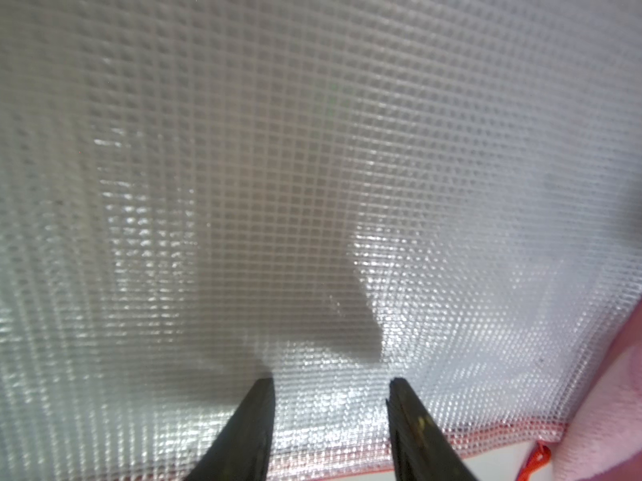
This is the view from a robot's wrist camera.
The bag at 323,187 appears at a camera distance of 3.2 inches.
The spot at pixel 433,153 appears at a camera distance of 3.2 inches.
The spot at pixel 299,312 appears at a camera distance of 3.9 inches.
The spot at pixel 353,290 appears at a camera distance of 3.9 inches.
